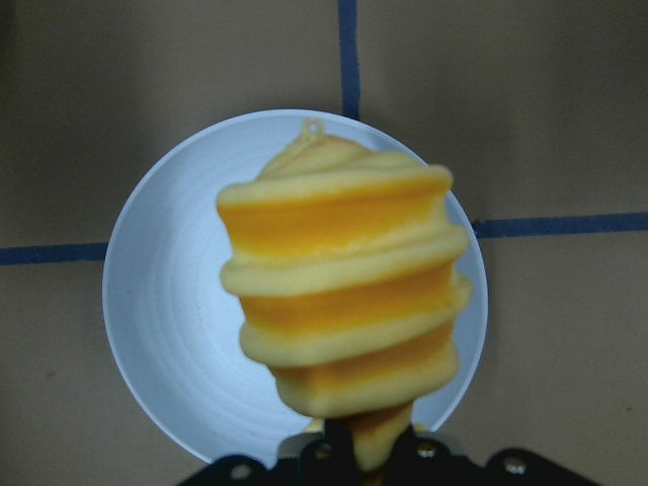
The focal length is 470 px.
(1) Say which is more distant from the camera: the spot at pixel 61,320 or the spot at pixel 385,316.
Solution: the spot at pixel 61,320
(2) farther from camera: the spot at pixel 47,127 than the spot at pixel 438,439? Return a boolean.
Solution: true
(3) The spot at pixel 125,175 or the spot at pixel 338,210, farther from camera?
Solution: the spot at pixel 125,175
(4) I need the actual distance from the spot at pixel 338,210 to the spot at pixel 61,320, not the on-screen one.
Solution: 0.245 m
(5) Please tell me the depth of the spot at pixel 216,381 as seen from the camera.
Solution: 0.277 m
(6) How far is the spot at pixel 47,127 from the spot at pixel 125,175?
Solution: 0.051 m
